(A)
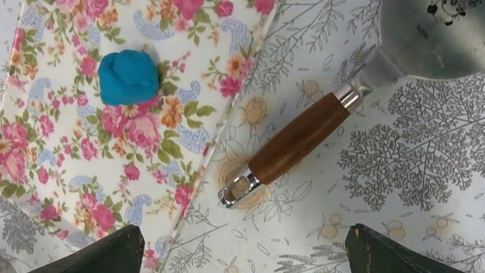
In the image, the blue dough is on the left.
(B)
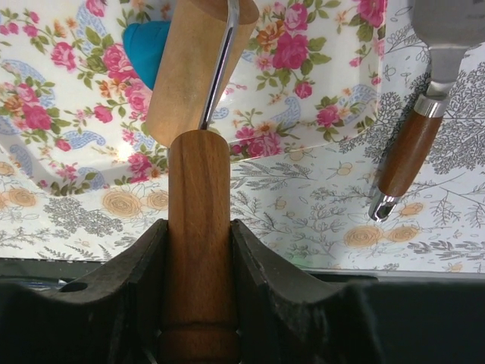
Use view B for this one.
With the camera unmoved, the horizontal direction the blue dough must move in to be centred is right.
